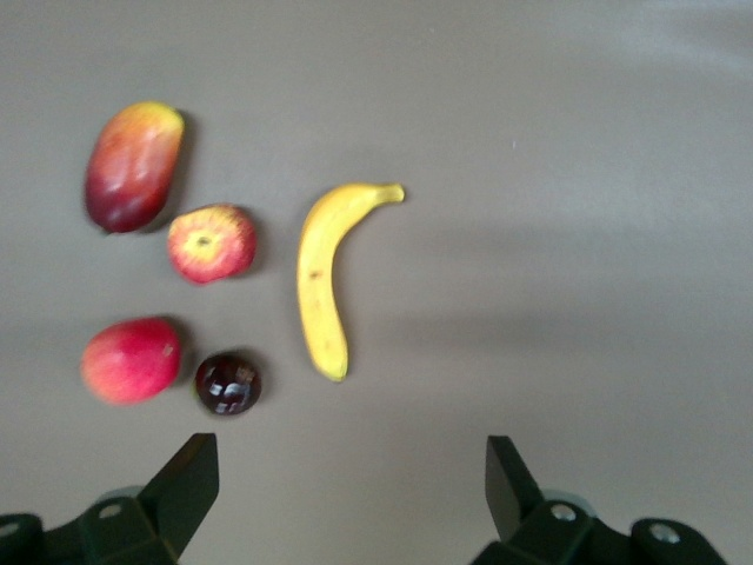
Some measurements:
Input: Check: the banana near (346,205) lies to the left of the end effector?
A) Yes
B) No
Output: A
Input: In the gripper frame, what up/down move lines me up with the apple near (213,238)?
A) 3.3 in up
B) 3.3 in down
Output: A
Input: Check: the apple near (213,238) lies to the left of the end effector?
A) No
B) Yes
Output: B
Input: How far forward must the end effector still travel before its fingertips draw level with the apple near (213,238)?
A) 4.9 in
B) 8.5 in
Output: B
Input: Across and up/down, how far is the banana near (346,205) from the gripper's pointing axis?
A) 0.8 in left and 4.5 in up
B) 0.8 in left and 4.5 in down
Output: A
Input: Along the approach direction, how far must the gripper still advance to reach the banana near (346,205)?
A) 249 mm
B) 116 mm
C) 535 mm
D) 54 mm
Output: A
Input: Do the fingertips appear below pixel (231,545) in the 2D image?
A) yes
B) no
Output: B
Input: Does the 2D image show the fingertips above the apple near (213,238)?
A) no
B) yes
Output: A
